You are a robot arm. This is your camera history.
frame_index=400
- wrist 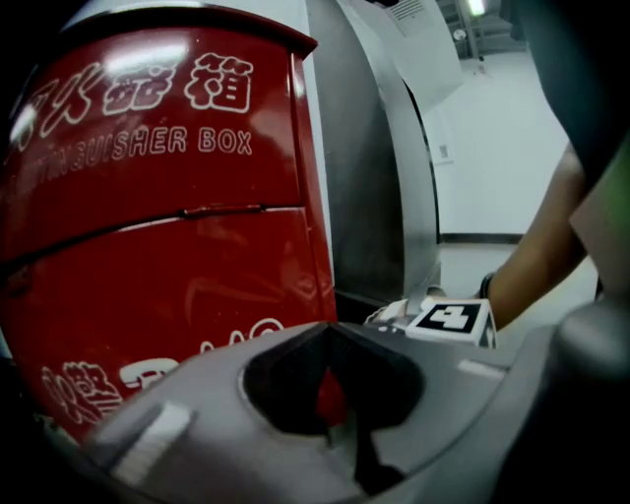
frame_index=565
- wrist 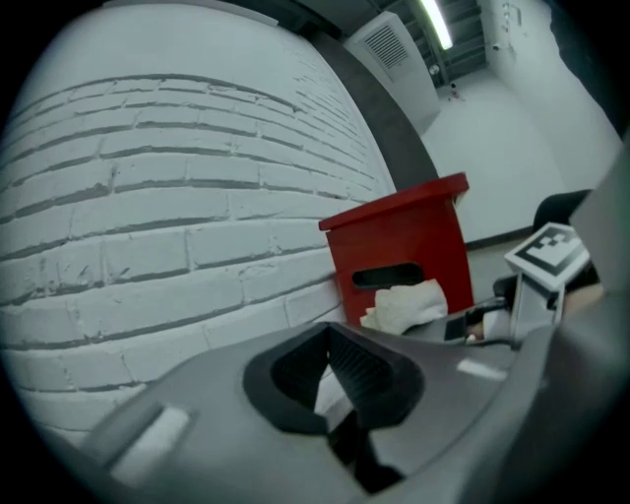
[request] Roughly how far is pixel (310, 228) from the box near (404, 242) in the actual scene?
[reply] 18.5 cm
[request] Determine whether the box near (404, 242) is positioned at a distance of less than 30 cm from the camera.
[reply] yes
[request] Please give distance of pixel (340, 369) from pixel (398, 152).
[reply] 80.9 cm
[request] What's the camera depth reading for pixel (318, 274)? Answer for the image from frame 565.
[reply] 28.8 cm
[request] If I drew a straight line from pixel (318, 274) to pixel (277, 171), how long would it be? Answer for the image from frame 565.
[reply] 22.1 cm
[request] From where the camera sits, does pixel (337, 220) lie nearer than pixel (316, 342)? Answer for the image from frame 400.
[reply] no
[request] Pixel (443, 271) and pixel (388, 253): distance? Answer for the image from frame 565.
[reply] 6.6 cm
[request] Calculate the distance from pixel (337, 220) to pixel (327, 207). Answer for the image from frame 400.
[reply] 4.9 cm
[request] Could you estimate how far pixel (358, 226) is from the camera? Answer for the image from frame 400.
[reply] 33.8 cm
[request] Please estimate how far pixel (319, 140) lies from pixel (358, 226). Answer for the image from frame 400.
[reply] 28.0 cm
